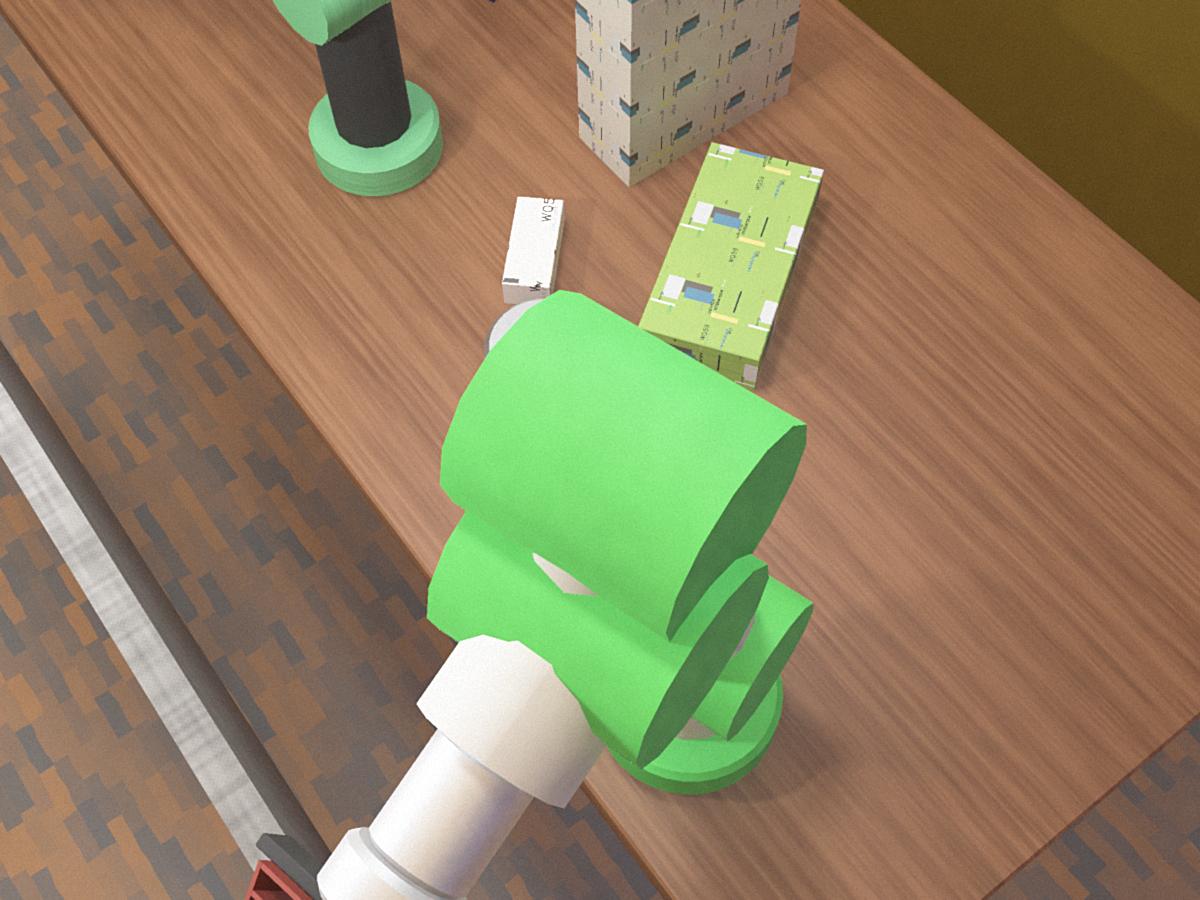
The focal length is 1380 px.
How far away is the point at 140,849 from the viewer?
1487 millimetres

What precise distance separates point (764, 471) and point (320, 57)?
0.673 metres

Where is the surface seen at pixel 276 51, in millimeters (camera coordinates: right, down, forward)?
(-273, -337, 1164)

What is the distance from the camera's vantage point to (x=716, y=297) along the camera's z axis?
0.982 metres

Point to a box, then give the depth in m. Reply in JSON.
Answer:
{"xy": [733, 260], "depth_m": 0.998}

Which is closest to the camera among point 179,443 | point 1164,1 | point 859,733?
point 859,733

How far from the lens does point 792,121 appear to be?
3.672 feet

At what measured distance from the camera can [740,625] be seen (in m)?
0.523

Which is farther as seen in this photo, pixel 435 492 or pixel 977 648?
pixel 435 492

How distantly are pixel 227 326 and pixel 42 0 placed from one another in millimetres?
672

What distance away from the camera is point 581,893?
145.9cm

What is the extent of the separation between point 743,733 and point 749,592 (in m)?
0.348

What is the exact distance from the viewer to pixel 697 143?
1.102 metres

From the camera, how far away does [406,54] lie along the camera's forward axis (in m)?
1.161

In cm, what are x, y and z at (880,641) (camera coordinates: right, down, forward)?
(18.2, 12.4, 89.3)

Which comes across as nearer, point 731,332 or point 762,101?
point 731,332

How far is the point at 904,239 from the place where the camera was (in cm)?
105.8

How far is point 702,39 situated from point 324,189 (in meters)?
0.318
